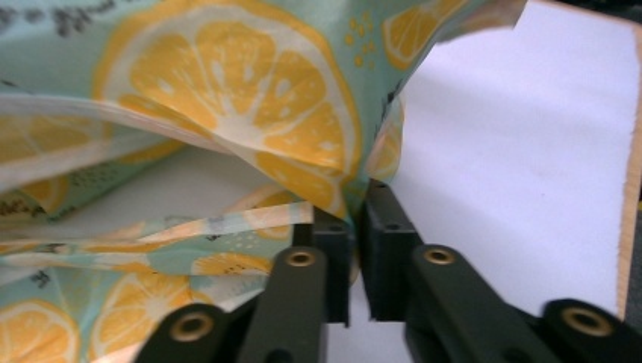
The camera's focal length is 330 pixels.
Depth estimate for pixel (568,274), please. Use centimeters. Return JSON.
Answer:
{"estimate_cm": 14.4}
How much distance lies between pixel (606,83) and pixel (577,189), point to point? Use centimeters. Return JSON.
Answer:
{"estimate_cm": 10.5}
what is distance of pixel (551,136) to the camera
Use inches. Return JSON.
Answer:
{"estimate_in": 7.6}
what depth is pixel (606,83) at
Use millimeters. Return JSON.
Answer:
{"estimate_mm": 221}
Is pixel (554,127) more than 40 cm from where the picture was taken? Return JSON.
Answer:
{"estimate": false}
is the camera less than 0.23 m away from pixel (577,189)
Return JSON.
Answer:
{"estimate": true}
